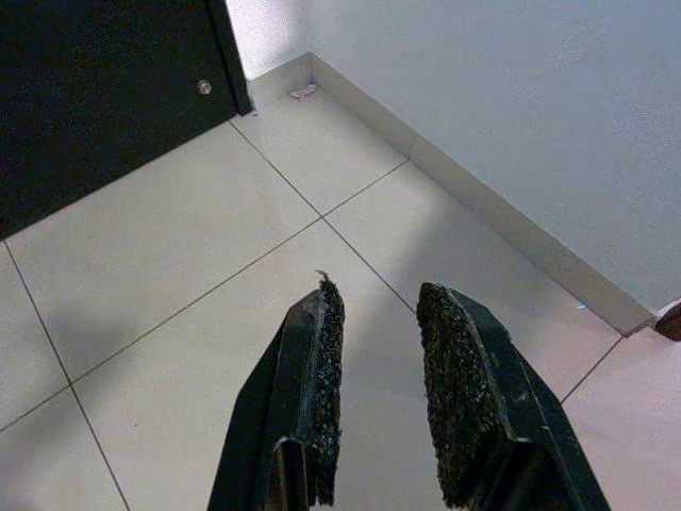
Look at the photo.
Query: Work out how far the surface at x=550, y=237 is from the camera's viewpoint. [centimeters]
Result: Close to 83.0 centimeters.
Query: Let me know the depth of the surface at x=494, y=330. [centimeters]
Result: Close to 8.2 centimeters.
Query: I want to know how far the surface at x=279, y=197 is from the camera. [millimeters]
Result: Looks like 994 millimeters.
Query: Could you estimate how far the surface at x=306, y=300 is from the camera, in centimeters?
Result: That's 9.9 centimeters.
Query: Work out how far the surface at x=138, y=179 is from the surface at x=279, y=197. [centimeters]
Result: Estimated: 35.5 centimeters.
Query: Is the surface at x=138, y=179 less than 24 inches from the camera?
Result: no
